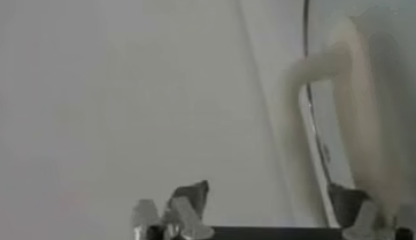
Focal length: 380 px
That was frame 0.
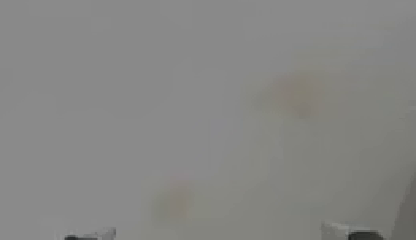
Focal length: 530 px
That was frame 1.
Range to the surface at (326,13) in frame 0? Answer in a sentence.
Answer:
The surface at (326,13) in frame 0 sits 0.272 m from the camera.
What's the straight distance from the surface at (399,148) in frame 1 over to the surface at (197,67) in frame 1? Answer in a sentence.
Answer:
The estimated distance from the surface at (197,67) in frame 1 to the surface at (399,148) in frame 1 is 0.317 m.
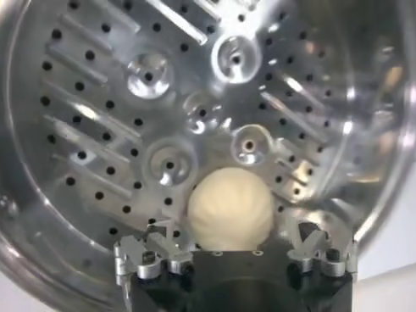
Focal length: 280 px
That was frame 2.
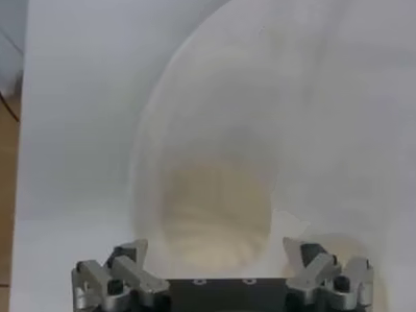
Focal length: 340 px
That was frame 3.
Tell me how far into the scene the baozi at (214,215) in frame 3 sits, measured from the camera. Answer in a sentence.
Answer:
The camera sees the baozi at (214,215) in frame 3 at a depth of 0.261 m.
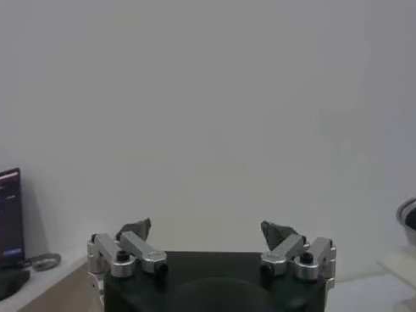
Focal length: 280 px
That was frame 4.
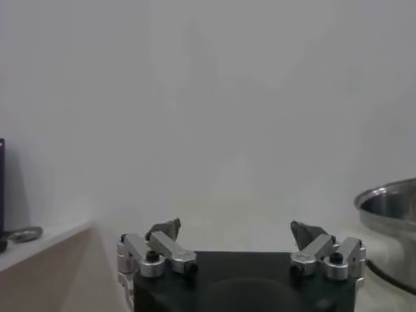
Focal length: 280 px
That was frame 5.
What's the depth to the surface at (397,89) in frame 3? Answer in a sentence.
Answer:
The surface at (397,89) in frame 3 lies at roughly 0.272 m from the camera.
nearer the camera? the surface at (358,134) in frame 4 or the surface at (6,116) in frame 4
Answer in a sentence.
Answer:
In the depth comparison of the surface at (358,134) in frame 4 and the surface at (6,116) in frame 4, the closer one is the surface at (358,134) in frame 4.
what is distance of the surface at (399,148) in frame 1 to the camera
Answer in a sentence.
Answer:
The camera depth at the surface at (399,148) in frame 1 is 0.769 m.
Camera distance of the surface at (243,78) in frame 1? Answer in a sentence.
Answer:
Looking through the camera, the surface at (243,78) in frame 1 is about 0.747 m away.
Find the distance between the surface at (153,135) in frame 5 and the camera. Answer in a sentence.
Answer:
The range from the camera to the surface at (153,135) in frame 5 is 0.728 m.
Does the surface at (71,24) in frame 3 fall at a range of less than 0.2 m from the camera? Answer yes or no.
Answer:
no
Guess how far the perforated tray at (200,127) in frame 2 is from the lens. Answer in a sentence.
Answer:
The perforated tray at (200,127) in frame 2 sits 0.239 m from the camera.
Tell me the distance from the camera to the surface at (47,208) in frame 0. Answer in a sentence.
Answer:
The surface at (47,208) in frame 0 is at a depth of 0.538 m.
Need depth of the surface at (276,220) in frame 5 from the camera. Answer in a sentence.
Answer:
Measured from the camera, the surface at (276,220) in frame 5 is 0.691 m away.
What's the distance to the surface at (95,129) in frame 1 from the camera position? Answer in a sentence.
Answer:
From the lens, the surface at (95,129) in frame 1 is about 0.737 m away.
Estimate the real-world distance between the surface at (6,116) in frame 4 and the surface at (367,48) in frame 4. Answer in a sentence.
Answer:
The surface at (367,48) in frame 4 lies at a distance from the surface at (6,116) in frame 4 of about 0.941 m.
